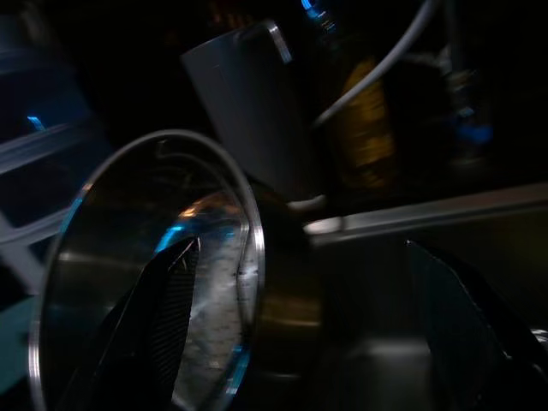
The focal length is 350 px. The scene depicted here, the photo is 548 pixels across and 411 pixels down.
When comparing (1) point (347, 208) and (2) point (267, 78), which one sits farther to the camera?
(1) point (347, 208)

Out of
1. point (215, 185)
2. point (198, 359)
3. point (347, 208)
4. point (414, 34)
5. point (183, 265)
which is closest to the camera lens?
point (183, 265)

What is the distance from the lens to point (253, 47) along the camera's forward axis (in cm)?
37.5

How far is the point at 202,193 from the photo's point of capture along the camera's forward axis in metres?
0.212

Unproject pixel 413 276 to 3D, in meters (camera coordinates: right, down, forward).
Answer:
(0.042, 0.023, 0.099)

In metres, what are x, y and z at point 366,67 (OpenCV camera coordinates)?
(0.116, -0.157, 0.411)

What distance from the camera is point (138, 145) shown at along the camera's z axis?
0.189 m

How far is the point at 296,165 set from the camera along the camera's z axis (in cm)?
43.4

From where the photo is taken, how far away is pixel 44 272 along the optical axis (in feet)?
0.583

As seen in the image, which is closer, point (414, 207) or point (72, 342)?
point (72, 342)

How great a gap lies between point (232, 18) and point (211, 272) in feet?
1.255

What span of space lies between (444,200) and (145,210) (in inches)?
13.39

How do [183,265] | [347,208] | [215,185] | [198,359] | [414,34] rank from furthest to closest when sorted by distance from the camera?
[347,208]
[414,34]
[215,185]
[198,359]
[183,265]

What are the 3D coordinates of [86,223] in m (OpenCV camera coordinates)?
(-0.102, 0.015, 0.187)

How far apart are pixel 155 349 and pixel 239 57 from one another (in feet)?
1.180

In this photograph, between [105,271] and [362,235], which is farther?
[362,235]

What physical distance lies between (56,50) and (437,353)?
24.50 inches

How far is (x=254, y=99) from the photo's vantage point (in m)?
0.398

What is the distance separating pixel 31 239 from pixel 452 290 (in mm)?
499

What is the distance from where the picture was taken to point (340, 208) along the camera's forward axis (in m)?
0.456

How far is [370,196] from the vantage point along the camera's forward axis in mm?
448

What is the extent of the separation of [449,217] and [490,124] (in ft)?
0.360

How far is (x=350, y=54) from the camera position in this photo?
40.5cm
